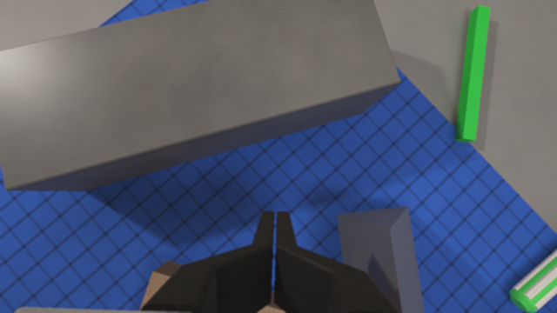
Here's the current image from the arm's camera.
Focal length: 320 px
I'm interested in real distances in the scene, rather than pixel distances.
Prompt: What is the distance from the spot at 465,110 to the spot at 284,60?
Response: 150 millimetres.

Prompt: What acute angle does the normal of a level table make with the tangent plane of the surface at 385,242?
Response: 0 degrees.

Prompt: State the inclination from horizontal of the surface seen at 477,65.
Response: 0 degrees.

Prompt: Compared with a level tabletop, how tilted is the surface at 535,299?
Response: 7 degrees.

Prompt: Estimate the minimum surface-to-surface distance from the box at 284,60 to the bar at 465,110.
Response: 72 millimetres.

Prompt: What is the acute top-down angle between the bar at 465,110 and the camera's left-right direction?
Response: 79 degrees.

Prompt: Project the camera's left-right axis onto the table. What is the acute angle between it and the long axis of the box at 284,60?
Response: 16 degrees.

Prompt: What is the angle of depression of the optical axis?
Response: 83 degrees.

